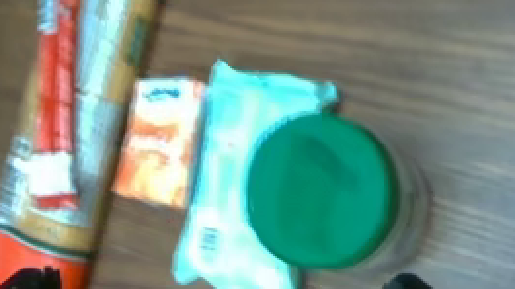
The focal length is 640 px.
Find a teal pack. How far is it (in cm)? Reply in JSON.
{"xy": [256, 100], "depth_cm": 35.3}
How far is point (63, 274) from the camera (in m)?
0.39
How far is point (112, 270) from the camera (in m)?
0.40
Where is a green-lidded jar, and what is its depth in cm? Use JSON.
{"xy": [338, 204], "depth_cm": 26.0}
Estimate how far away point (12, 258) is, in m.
0.41
